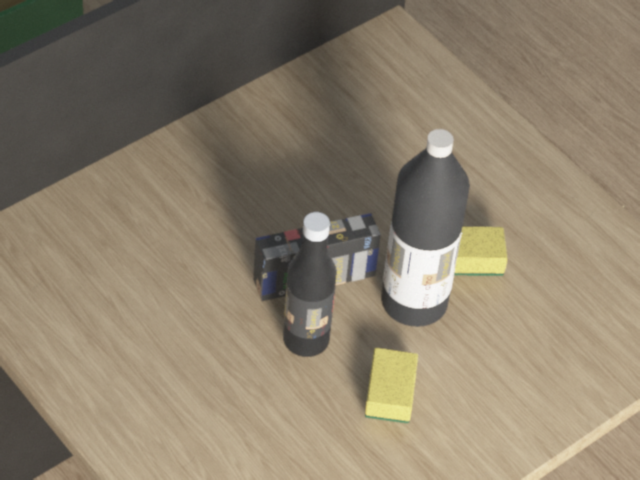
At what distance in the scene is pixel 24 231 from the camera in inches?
98.16

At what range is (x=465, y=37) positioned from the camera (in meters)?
3.730

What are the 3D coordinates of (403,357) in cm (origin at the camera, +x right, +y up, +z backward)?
(10.4, -14.6, -235.9)

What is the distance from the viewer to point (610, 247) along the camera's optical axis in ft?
8.319

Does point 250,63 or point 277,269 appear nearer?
point 277,269

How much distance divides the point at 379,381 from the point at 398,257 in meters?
0.155

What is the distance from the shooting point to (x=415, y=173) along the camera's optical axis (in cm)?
224.8

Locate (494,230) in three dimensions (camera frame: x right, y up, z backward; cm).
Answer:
(23.0, 1.3, -249.4)

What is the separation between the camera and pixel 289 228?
252.3 centimetres

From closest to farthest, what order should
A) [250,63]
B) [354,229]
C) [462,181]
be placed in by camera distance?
[462,181], [354,229], [250,63]

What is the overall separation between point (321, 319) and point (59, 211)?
1.364 feet

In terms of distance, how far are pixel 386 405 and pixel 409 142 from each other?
0.468 metres

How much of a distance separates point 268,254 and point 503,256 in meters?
0.316

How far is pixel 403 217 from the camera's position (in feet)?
7.506

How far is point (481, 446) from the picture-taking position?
232.2 centimetres

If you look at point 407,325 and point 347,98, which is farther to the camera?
point 347,98

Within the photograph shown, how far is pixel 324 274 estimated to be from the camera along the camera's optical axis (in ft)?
7.475
